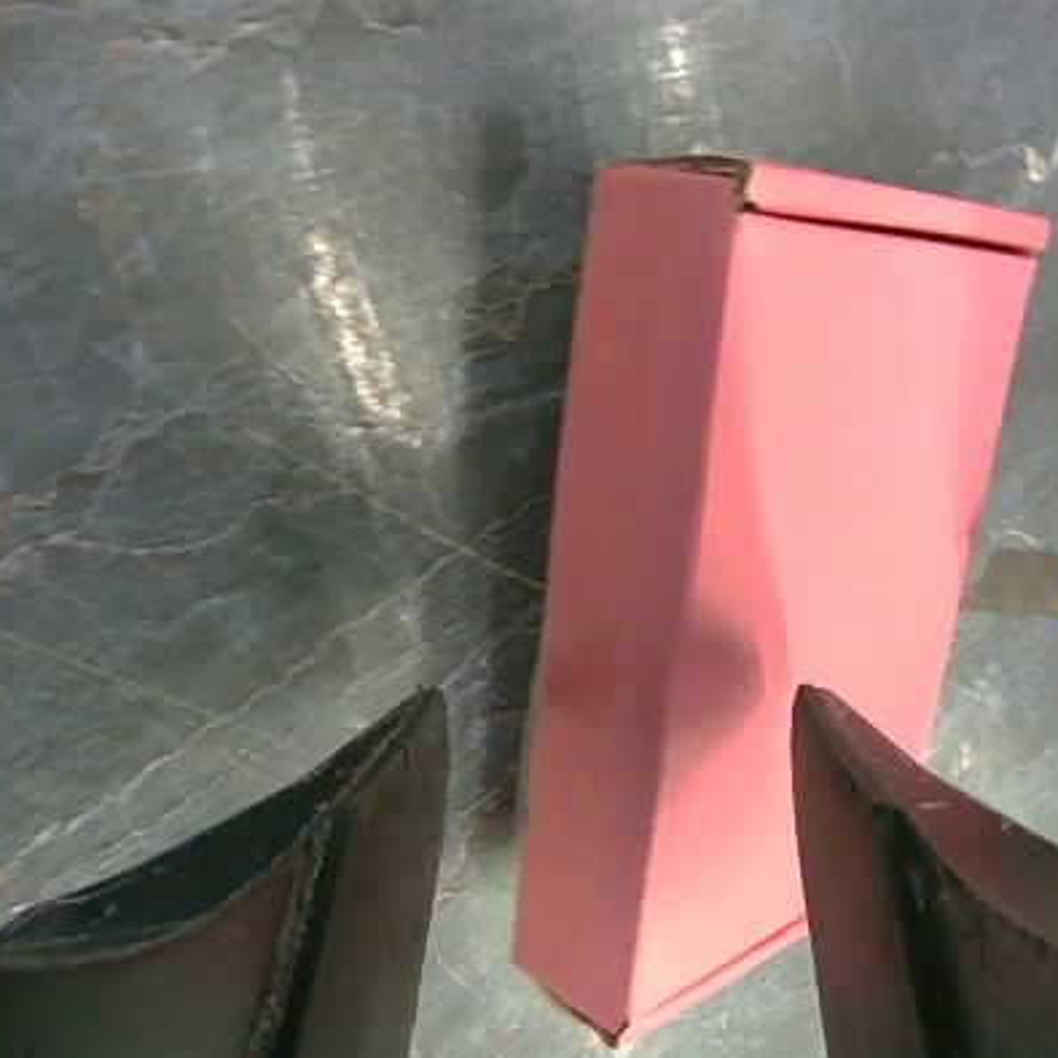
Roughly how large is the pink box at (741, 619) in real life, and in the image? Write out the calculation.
Real size ≈ 12.4 cm
Endpoints: (665, 1017), (827, 179)
Apparent size = sqrt((827 - 665)^2 + (1017 - 179)^2) = 854 px
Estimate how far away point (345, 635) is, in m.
0.16
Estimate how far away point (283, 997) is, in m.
0.08
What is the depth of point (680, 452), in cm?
13.3
